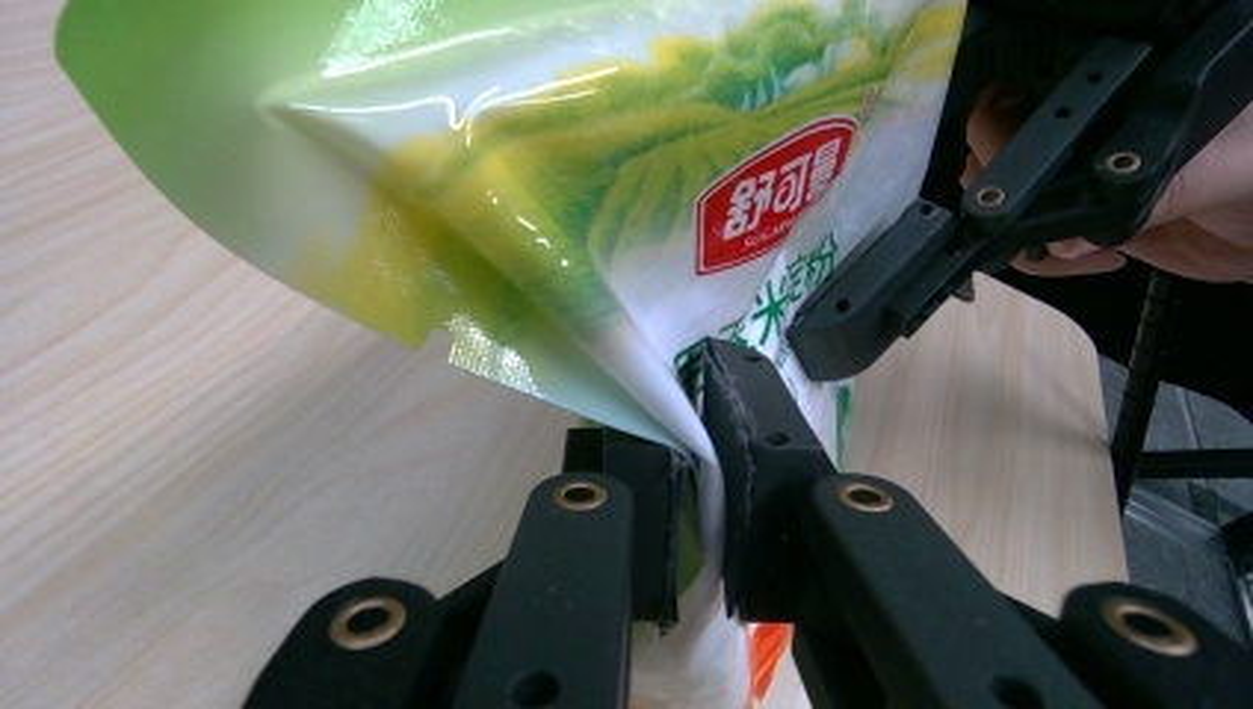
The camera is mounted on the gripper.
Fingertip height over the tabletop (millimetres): 95
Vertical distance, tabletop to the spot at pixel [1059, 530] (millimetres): 0
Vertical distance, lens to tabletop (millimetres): 179
